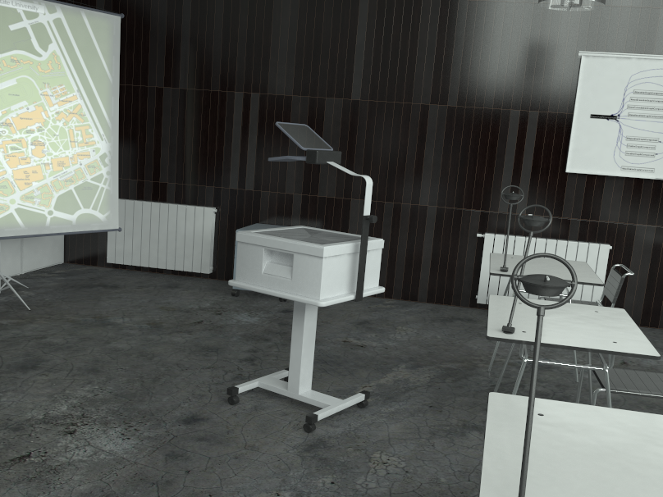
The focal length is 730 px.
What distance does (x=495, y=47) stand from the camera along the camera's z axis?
6086mm

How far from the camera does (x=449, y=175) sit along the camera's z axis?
20.7 ft

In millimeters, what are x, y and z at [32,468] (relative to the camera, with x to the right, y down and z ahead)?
(-1230, 907, 3057)

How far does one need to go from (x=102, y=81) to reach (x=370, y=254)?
3438 millimetres

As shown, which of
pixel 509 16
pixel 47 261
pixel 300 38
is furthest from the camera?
pixel 47 261

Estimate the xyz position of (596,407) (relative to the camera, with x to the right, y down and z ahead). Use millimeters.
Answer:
(838, 501, 2268)

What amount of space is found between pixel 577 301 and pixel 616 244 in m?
1.31

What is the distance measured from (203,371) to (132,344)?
685mm

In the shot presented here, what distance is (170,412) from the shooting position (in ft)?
12.2

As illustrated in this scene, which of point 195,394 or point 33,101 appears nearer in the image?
point 195,394

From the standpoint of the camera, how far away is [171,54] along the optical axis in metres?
6.73

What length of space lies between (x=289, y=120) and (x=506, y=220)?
6.98 ft

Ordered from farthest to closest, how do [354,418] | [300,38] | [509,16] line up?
[300,38] → [509,16] → [354,418]

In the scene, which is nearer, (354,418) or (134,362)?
(354,418)

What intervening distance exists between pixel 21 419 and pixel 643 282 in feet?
16.0

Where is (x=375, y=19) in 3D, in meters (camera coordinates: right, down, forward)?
(0.38, -1.99, 6.29)

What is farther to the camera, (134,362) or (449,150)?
(449,150)

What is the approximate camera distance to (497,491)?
168cm

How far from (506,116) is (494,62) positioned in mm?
468

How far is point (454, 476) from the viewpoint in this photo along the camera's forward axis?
3196 mm

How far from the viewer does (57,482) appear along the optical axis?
2.96 m

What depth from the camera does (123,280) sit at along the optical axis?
6687mm

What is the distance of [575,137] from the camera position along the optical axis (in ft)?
19.7
